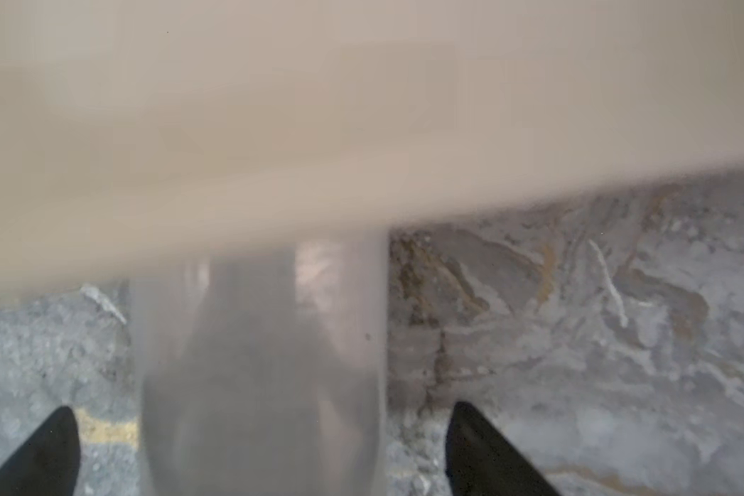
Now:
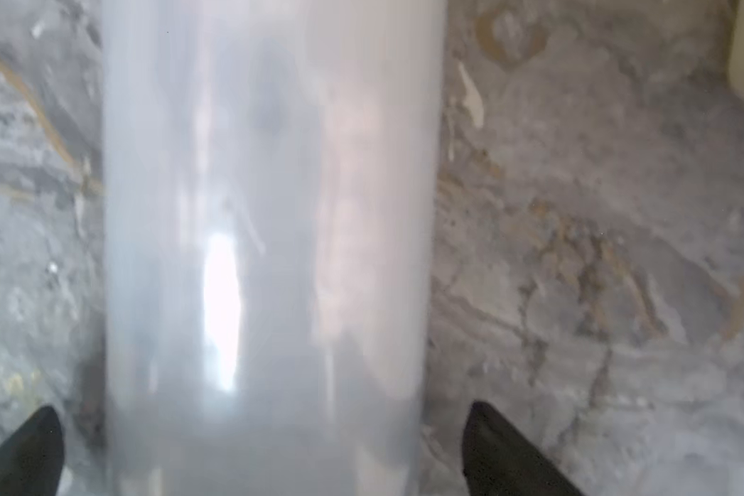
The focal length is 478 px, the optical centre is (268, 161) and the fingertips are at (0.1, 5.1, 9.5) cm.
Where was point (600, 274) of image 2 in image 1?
[417, 271]
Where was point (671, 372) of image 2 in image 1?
[502, 339]
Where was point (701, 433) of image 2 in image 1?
[541, 385]
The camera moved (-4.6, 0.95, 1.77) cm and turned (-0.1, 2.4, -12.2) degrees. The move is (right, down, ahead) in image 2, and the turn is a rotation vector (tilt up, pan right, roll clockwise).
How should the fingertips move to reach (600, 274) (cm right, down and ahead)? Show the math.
Match in image 1: (417, 271)
Lens distortion: small
Without the rotation = (417, 271) rotated by (0.1, -2.4, 12.2) degrees = (369, 295)
Shift in x = 369 - 600 = -231 px
Pixels from centre = 369 - 268 = 101 px
Depth = (focal length * move right - pixels from centre * move ahead) / shift = (478 * (-4.6) - 101 * 1.77) / (-231) = (-2198.8 - 178.77) / (-231) = -2377.57 / (-231) = 10.3 cm
Right of the camera = (x - centre x) * depth / focal length = (600 - 268) * 10.3 / 478 = 7.2 cm
Down from the camera = (y - centre y) * depth / focal length = (274 - 161) * 10.3 / 478 = 2.4 cm
Offset = (right, down, depth) - fingertips = (7.2, 2.4, 10.3) - (0.1, 5.1, 9.5) = (7.1, -2.7, 0.8) cm
If I closed now, would that point be between the fingertips? no
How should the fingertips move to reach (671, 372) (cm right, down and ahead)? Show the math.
Match in image 1: (502, 339)
Lens distortion: small
Without the rotation = (502, 339) rotated by (0.1, -2.4, 12.2) degrees = (436, 377)
Shift in x = 436 - 671 = -235 px
Pixels from centre = 436 - 268 = 168 px
Depth = (focal length * move right - pixels from centre * move ahead) / shift = (478 * (-4.6) - 168 * 1.77) / (-235) = (-2198.8 - 297.36) / (-235) = -2496.16 / (-235) = 10.6 cm
Right of the camera: about 9.0 cm
Down from the camera: about 4.4 cm
Offset = (right, down, depth) - fingertips = (9.0, 4.4, 10.6) - (0.1, 5.1, 9.5) = (8.9, -0.7, 1.1) cm
If I closed now, would that point be between the fingertips? no
